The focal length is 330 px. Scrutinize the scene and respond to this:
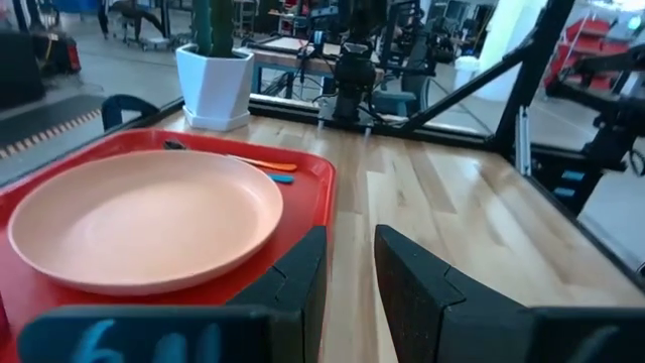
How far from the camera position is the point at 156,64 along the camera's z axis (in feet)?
14.722

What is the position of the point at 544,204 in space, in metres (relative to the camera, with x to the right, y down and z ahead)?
(0.375, 0.034, 0.552)

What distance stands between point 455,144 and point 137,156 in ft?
2.101

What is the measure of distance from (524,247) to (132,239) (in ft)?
1.540

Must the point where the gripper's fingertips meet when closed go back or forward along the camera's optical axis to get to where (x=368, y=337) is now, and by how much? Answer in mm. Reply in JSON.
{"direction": "forward", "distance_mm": 166}

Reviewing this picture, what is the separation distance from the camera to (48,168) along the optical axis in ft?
1.309

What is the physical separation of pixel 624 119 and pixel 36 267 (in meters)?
0.985

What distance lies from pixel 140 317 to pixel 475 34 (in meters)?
5.404

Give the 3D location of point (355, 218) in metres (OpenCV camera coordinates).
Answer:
(0.041, 0.045, 0.436)

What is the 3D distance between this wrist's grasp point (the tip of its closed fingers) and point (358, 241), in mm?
288

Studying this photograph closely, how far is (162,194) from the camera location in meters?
0.408

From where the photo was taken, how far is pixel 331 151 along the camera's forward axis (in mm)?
626

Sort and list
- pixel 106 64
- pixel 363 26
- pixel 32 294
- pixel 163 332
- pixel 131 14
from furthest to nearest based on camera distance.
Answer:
1. pixel 131 14
2. pixel 106 64
3. pixel 363 26
4. pixel 32 294
5. pixel 163 332

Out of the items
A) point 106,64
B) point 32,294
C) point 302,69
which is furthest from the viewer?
point 106,64

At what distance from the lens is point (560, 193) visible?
772 millimetres

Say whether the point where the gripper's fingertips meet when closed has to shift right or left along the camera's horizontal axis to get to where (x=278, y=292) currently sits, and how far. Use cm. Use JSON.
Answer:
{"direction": "left", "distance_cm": 1.9}

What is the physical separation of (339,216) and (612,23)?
668.0 cm

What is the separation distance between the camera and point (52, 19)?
4577mm

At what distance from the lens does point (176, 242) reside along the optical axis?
33.5 centimetres

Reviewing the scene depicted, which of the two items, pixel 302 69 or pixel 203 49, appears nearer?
pixel 203 49

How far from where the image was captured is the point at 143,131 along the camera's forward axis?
538 millimetres

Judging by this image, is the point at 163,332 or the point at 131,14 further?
the point at 131,14

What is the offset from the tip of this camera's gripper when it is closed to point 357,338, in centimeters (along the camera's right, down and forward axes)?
(1.7, 11.0, 16.4)

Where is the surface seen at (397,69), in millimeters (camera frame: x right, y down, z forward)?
(435, -689, 1943)

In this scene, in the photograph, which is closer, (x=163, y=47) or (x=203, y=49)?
(x=203, y=49)

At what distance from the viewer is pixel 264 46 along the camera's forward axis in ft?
6.213

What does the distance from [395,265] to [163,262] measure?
0.938ft
